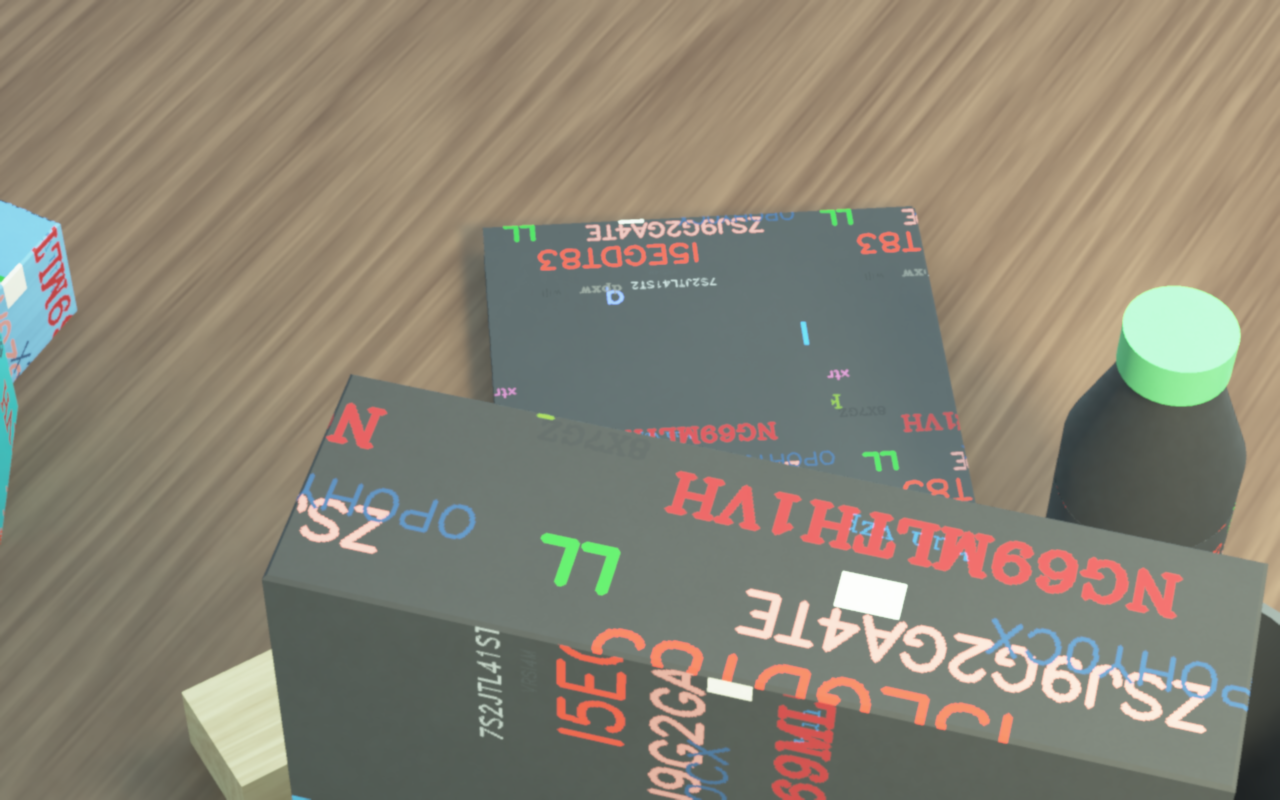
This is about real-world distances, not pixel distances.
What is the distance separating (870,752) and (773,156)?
0.507 m

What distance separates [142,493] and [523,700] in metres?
0.392

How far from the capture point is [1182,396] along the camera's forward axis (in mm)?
742

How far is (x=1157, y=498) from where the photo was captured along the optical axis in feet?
2.499

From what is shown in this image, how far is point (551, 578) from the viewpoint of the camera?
52.6 centimetres

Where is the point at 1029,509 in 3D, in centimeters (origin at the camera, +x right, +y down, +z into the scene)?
(12.1, 3.4, 90.2)

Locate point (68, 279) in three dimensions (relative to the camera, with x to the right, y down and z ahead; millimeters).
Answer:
(-185, -39, 937)

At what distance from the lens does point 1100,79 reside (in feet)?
3.380

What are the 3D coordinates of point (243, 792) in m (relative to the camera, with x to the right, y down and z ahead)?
(-0.110, 0.109, 0.804)

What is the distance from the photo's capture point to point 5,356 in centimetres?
90.2

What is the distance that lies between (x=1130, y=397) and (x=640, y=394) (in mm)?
203

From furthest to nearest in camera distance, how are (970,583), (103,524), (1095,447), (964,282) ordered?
(964,282), (103,524), (1095,447), (970,583)

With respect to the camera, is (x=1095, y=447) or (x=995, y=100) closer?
(x=1095, y=447)

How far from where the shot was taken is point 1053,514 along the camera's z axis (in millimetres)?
797

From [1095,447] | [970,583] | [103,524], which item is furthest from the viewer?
[103,524]

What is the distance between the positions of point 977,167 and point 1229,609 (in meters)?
0.491

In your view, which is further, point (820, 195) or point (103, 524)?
point (820, 195)

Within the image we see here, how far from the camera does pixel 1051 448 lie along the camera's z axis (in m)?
0.918

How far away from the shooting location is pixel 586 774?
1.793 feet

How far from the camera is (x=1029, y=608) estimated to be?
523 millimetres

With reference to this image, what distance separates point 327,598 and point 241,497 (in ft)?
1.251

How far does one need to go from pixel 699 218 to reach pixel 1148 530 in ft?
0.801
